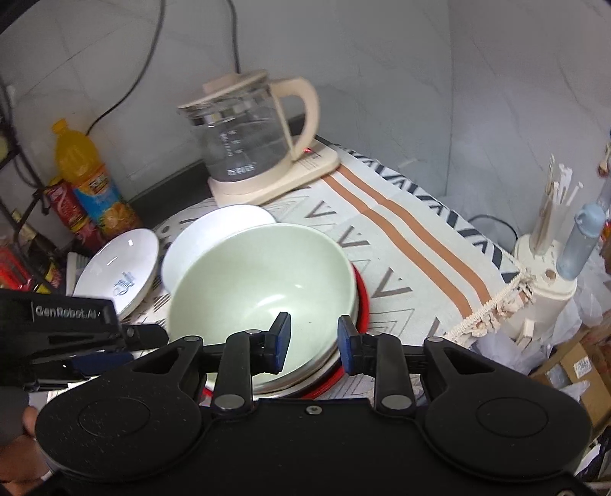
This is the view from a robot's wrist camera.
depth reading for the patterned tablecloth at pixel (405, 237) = 33.6 cm.
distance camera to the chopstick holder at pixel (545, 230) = 48.5 cm.
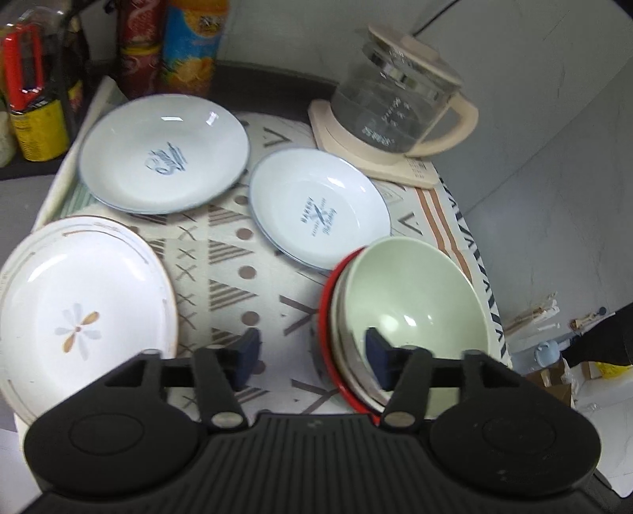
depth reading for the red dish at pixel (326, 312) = 20.4 cm.
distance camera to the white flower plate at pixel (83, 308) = 19.8 cm.
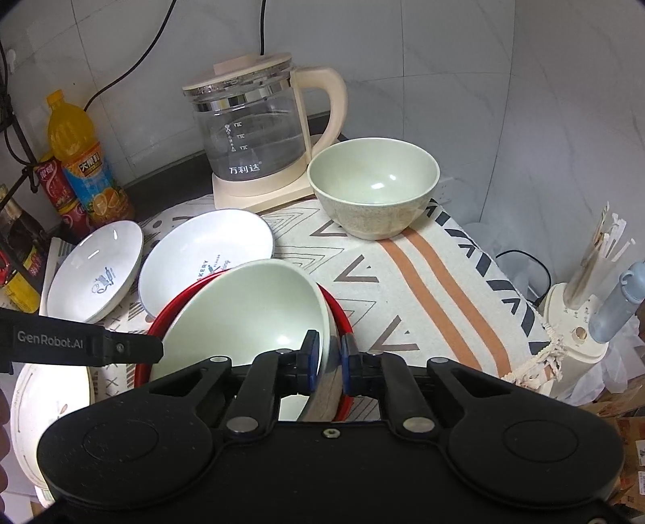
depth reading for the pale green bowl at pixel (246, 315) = 20.0 cm.
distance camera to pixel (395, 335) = 26.0 cm.
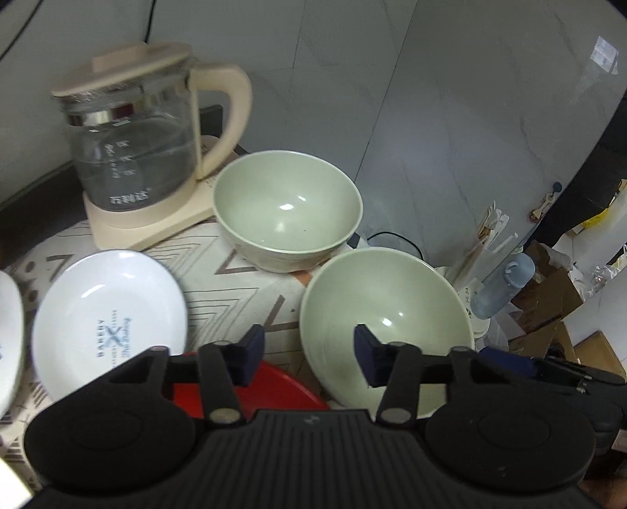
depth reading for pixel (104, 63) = 16.7 cm.
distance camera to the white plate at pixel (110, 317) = 23.0 cm.
